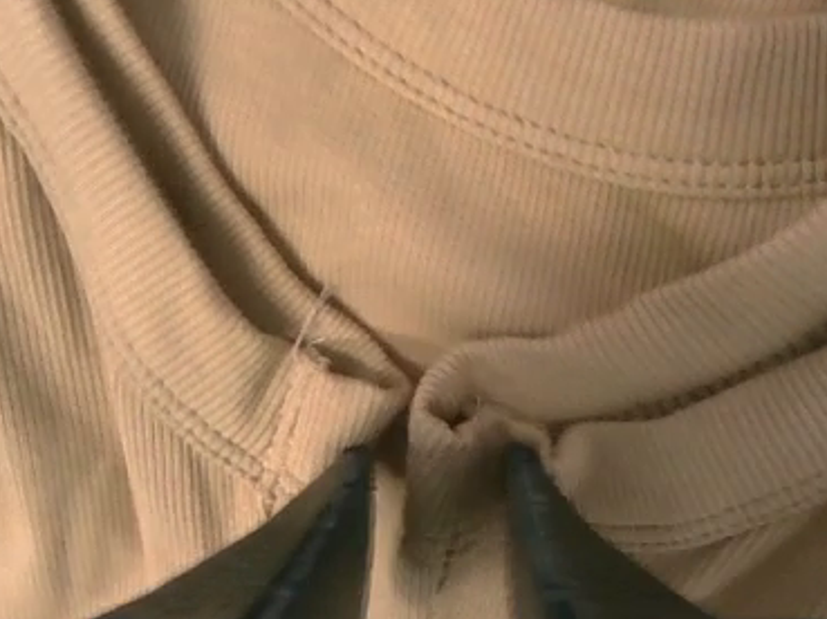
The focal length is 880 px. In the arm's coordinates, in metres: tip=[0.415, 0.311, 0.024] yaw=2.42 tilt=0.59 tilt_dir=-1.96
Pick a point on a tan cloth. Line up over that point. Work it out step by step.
Tan cloth: pixel (716, 167)
Where the gripper would land: (437, 475)
Error right in the picture: about 0.042 m
Error up in the picture: about 0.051 m
Picture right, in the arm's axes = (cos(yaw), sin(yaw)) = (cos(2.42), sin(2.42)) = (-0.751, 0.661)
Picture up, in the arm's axes = (-sin(yaw), cos(yaw)) = (-0.661, -0.751)
Move = error right * picture right + error up * picture up = 0.042 * (-0.751, 0.661) + 0.051 * (-0.661, -0.751) = (-0.065, -0.011) m
New position = tip + move = (0.415, 0.311) + (-0.065, -0.011) = (0.350, 0.300) m
Distance to move = sqrt((-0.065)^2 + (-0.011)^2) = 0.066 m
Lined up already (within 0.02 m)? 0.066 >= 0.02, so no
